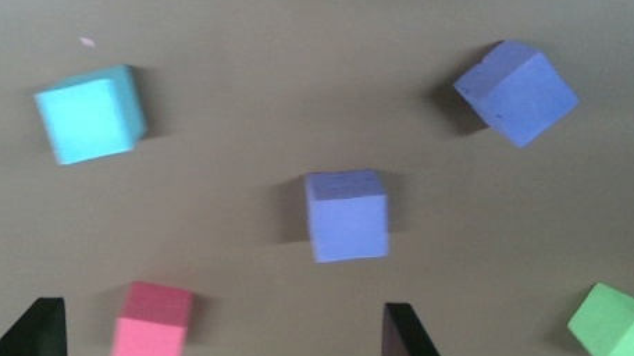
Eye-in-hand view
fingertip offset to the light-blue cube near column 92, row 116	12.2 cm left, 4.6 cm up and 26.7 cm forward
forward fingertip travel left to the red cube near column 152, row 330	31.5 cm
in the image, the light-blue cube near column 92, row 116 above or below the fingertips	above
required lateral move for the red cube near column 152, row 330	left
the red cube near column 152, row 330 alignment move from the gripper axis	8.8 cm left and 15.4 cm down
